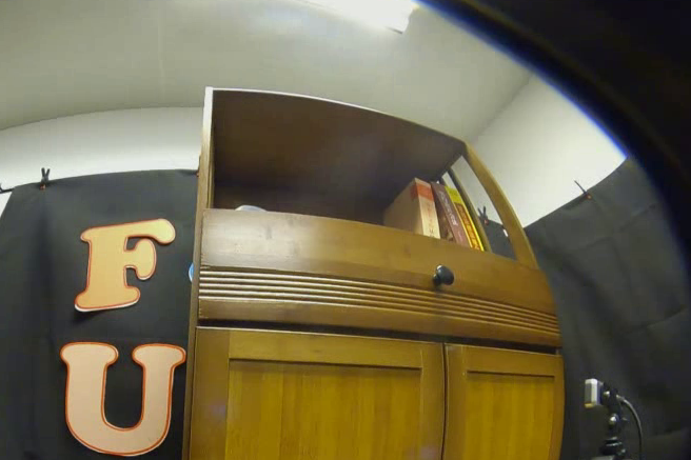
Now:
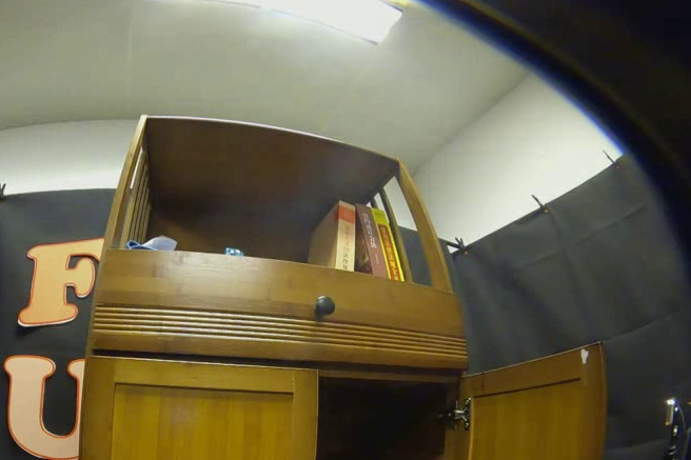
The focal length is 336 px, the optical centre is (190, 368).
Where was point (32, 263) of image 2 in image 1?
[86, 246]
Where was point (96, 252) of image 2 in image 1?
[156, 232]
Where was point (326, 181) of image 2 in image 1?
[397, 157]
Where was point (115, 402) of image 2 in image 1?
[230, 382]
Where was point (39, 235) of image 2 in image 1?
[91, 217]
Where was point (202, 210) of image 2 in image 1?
[269, 186]
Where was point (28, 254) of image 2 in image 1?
[82, 236]
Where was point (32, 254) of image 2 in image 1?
[85, 236]
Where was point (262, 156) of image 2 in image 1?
[331, 130]
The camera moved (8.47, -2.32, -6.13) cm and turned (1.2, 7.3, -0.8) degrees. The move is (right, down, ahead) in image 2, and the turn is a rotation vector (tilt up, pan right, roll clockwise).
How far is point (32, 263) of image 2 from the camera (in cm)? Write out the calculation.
In image 1: (86, 246)
Lens distortion: too large to triangulate
Depth ≈ 94.1 cm
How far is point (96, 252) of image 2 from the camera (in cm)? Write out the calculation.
In image 1: (156, 232)
Lens distortion: too large to triangulate
Depth ≈ 95.6 cm
